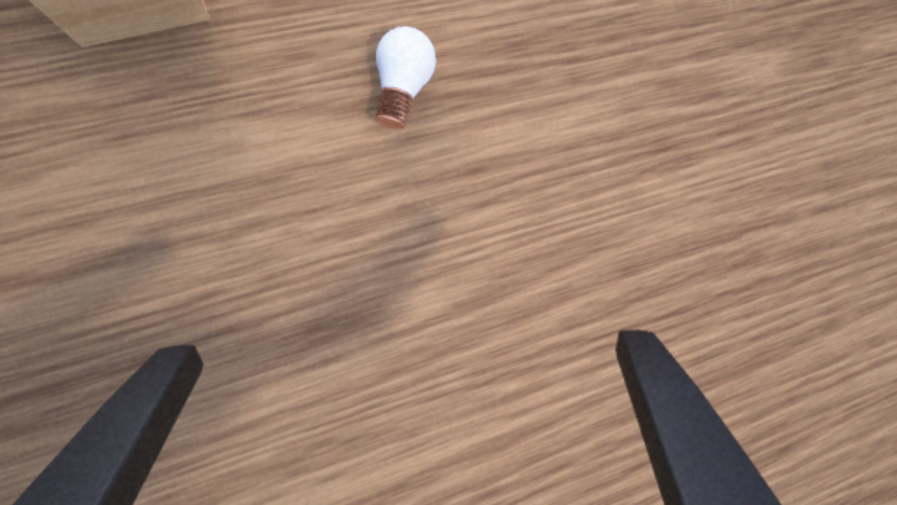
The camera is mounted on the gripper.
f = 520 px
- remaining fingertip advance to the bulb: 11.6 centimetres
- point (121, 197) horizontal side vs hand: Left
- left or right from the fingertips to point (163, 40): Left
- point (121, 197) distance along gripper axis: 8.5 centimetres
